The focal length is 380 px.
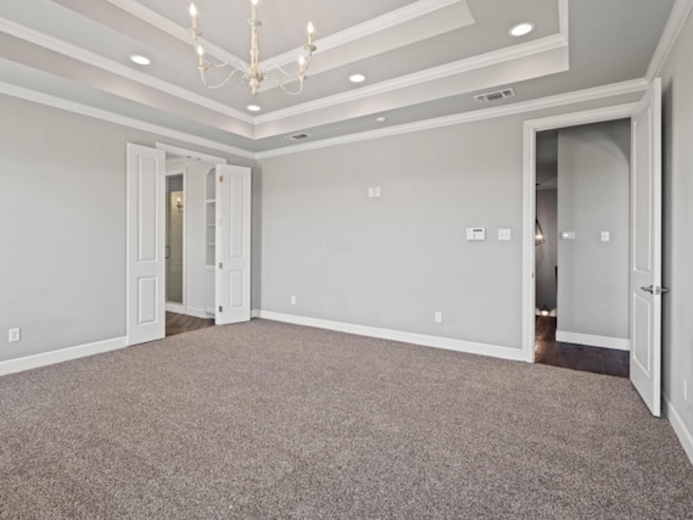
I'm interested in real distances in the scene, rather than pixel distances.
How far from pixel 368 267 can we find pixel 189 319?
3134 millimetres

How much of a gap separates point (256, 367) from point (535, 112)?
382 cm

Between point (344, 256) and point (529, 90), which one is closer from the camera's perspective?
point (529, 90)

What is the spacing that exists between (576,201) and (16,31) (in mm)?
5830

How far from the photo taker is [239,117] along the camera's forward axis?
198 inches

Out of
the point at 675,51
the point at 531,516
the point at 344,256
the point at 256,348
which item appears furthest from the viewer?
the point at 344,256

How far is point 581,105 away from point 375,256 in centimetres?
269

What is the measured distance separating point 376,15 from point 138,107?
2628 millimetres

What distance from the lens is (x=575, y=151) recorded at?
4.82 metres

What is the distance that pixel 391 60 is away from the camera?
3.57 metres

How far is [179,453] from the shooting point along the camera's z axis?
2175 mm

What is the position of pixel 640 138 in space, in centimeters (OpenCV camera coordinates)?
(234, -97, 315)

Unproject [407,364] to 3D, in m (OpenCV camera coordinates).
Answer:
(0.61, 1.06, 3.89)

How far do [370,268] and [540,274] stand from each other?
4.05 m

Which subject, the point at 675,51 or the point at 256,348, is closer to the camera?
the point at 675,51

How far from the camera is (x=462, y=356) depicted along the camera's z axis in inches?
166

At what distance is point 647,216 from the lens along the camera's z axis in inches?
116

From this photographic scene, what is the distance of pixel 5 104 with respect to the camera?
3.37 m

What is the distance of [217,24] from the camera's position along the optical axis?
10.3 ft

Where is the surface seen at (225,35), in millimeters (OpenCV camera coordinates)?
(-1051, -1948, 3300)

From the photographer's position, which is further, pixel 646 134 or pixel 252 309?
pixel 252 309

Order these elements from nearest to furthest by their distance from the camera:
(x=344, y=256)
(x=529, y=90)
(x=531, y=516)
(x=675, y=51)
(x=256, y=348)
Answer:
1. (x=531, y=516)
2. (x=675, y=51)
3. (x=529, y=90)
4. (x=256, y=348)
5. (x=344, y=256)

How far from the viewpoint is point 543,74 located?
334 centimetres
